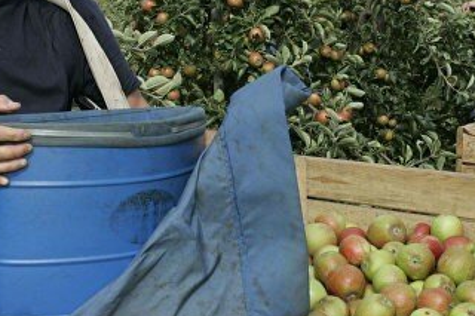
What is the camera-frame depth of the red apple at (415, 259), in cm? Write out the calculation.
Edge pixels: (395, 261), (436, 261)
Actual size parallel to the image plane ≈ 11.3 cm
Size in pixels = 436 − 395 = 41 px
Focal length ≈ 900 px
Depth = focal length × actual size ÷ size in pixels = 900 × 11.3 ÷ 41 = 248.0 cm
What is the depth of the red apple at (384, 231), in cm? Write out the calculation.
Edge pixels: (366, 232), (407, 232)
Actual size parallel to the image plane ≈ 12.4 cm
Size in pixels = 407 − 366 = 41 px
Depth = focal length × actual size ÷ size in pixels = 900 × 12.4 ÷ 41 = 272.2 cm
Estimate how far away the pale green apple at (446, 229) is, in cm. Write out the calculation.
Edge pixels: (430, 227), (463, 227)
Actual size parallel to the image plane ≈ 10.0 cm
Size in pixels = 463 − 430 = 33 px
Depth = focal length × actual size ÷ size in pixels = 900 × 10.0 ÷ 33 = 272.7 cm
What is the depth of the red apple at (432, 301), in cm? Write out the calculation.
Edge pixels: (417, 301), (452, 301)
Actual size parallel to the image plane ≈ 8.9 cm
Size in pixels = 452 − 417 = 35 px
Depth = focal length × actual size ÷ size in pixels = 900 × 8.9 ÷ 35 = 228.9 cm
